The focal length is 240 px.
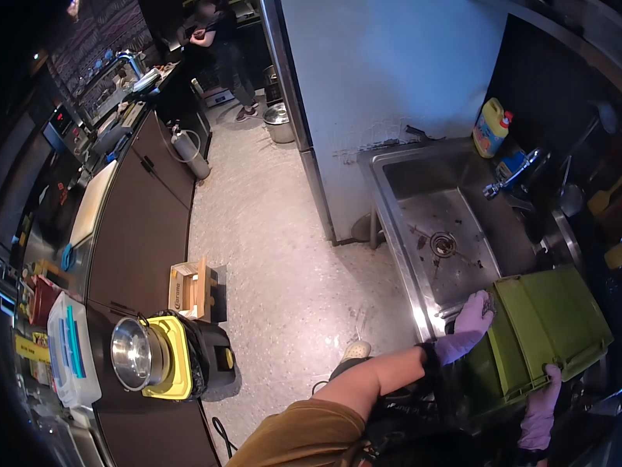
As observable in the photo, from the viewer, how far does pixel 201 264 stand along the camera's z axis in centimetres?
127.1

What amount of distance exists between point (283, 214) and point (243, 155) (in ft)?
2.695

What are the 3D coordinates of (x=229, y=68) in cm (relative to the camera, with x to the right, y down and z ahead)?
(-79.3, -145.9, 169.3)

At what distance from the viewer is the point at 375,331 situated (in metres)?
1.209

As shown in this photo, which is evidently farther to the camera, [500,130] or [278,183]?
[278,183]

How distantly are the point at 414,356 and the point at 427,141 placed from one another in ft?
2.544

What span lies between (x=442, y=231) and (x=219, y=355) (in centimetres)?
133.0

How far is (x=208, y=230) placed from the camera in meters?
1.710

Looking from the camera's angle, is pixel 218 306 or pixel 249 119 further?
pixel 249 119

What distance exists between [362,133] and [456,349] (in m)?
0.681

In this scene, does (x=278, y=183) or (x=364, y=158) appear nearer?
(x=364, y=158)

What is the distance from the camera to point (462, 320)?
39.2 cm

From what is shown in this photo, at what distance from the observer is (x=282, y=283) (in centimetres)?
142.5

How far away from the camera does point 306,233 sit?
1.558 m

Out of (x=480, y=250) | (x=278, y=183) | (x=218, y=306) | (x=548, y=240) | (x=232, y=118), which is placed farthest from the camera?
(x=232, y=118)

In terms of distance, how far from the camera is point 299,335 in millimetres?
1282

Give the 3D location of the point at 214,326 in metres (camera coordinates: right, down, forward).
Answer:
(-0.603, 0.549, 1.298)

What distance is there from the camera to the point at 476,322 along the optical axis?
37.1cm

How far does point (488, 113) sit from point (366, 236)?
0.917 meters

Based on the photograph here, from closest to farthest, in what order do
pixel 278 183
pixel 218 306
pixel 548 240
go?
pixel 548 240
pixel 218 306
pixel 278 183

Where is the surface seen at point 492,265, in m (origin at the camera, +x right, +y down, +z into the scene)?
(0.707, 0.126, 0.741)

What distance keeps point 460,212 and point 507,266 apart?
319 mm

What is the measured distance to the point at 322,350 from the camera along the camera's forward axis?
4.044 ft
